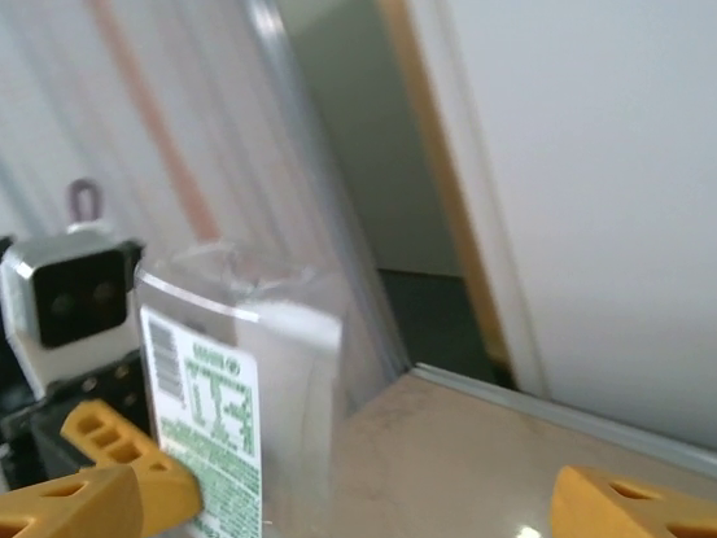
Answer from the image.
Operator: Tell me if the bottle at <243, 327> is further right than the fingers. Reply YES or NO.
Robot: NO
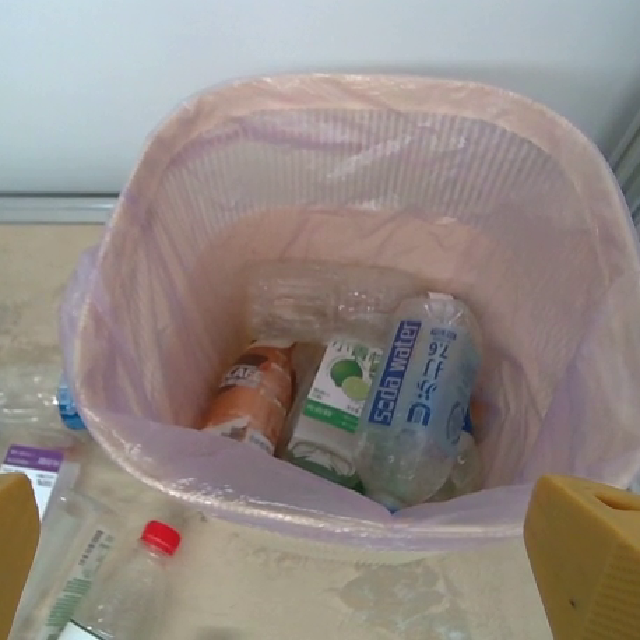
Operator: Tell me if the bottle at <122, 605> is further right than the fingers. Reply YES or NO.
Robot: NO
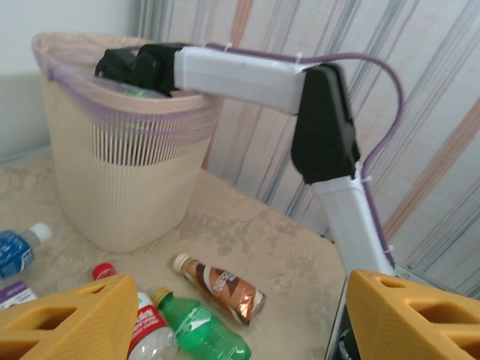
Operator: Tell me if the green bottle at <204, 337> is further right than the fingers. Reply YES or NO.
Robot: NO
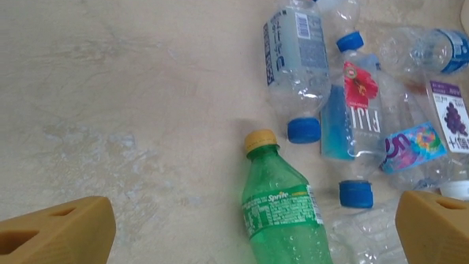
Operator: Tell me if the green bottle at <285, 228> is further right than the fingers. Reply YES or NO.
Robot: YES
